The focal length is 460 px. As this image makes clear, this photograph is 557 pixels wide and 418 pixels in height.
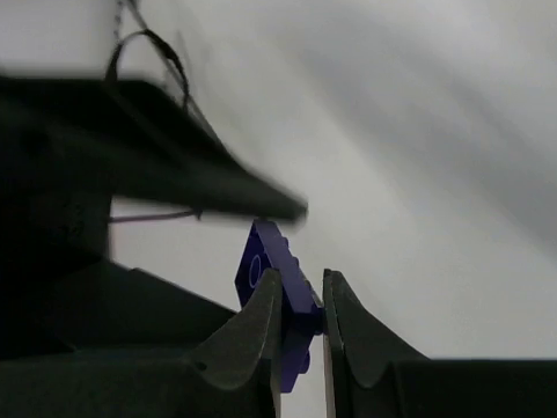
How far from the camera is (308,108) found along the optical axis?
0.45m

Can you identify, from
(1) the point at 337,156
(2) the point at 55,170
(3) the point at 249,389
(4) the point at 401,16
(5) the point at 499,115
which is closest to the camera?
(3) the point at 249,389

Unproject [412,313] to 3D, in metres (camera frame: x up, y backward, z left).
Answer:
(-0.088, -0.377, -0.114)

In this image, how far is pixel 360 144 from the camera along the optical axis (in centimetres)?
39.8

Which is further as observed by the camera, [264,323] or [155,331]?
[155,331]

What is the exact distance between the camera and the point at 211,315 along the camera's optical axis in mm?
172

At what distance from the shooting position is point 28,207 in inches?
6.14

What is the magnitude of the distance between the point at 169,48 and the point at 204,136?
0.57m

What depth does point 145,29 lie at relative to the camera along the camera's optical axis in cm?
75.7

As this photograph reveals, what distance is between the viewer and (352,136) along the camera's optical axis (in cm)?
40.5

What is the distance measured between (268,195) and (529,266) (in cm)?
21.9

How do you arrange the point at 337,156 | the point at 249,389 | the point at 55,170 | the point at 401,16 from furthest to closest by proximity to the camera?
the point at 337,156 → the point at 401,16 → the point at 55,170 → the point at 249,389

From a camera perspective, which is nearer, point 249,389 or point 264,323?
point 249,389

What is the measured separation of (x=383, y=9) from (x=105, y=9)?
0.67 meters

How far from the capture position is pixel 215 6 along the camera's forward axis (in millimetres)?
567

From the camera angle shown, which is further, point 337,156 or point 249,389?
point 337,156

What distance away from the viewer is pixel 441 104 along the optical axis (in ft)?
1.06

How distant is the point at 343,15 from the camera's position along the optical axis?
39.1 centimetres

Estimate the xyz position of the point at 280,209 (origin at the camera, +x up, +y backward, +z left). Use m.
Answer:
(0.000, -0.149, -0.001)

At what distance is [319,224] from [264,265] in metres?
0.31

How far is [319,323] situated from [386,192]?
0.27 m

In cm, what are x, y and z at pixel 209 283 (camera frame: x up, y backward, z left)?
(-11.3, -70.5, 10.5)

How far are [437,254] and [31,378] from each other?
344mm
